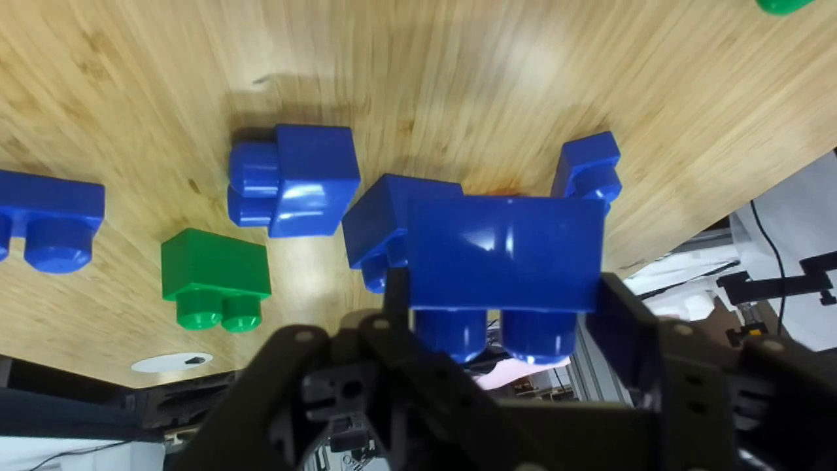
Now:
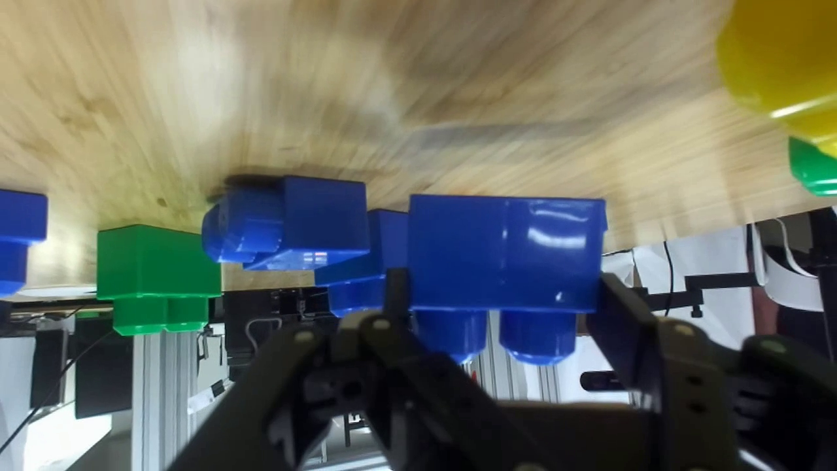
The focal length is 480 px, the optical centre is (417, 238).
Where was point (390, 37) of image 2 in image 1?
out of view
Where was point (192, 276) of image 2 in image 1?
[242, 275]
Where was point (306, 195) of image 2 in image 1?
[296, 138]
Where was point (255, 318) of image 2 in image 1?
hidden
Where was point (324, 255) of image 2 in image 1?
[322, 191]
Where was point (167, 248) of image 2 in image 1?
[216, 249]
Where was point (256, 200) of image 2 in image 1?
[254, 147]
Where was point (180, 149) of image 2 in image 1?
[177, 96]
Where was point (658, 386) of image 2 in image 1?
on the gripper
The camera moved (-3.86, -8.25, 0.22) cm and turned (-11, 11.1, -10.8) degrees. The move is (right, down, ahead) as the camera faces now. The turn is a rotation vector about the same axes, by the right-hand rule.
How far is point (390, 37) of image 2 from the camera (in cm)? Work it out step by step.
Same point in image 1: out of view, so can't triangulate
Depth by eye ~ 10.2 cm
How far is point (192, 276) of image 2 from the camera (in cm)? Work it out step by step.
Same point in image 1: (242, 275)
Lens distortion: small
Without the rotation = (242, 275) rotated by (11, -11.1, 10.8) degrees = (129, 135)
Disparity in y = 135 - 276 = -141 px
Pixels from centre = 135 - 238 = -103 px
Depth = (focal length * move down - pixels from centre * move ahead) / disparity = (480 * (-8.25) - (-103) * 0.22) / (-141) = (-3960 - (-22.66)) / (-141) = -3937.34 / (-141) = 27.9 cm
